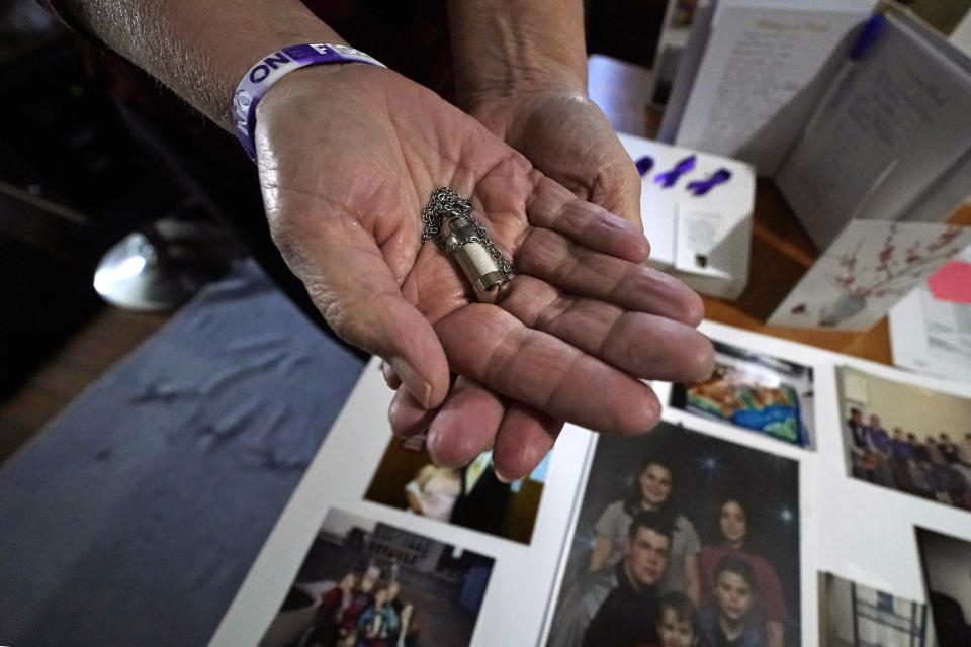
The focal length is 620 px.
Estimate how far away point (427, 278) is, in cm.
27.3
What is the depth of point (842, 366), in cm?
35.4
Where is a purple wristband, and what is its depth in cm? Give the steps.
Position in the image: (275, 74)
Endpoints: (233, 114), (346, 45)
Apparent span = √((346 - 233)² + (114 - 45)²) = 132 px
True span ≈ 5.8 cm
Depth = focal length · true span / apparent span = 620 · 5.8 / 132 = 27.2 cm
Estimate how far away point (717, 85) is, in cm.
39.8
